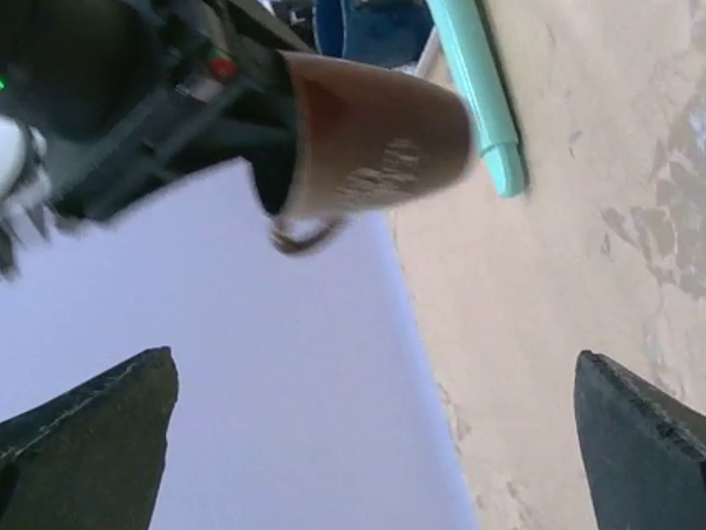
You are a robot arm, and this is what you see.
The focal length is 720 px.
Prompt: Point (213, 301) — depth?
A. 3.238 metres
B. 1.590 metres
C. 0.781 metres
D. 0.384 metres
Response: C

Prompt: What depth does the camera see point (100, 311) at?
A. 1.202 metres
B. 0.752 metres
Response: B

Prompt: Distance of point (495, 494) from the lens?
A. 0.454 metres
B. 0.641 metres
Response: B

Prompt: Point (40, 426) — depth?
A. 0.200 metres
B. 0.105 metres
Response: B

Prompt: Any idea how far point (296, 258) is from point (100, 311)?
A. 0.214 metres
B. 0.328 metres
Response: A

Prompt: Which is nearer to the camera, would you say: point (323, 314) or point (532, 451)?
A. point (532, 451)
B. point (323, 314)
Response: A

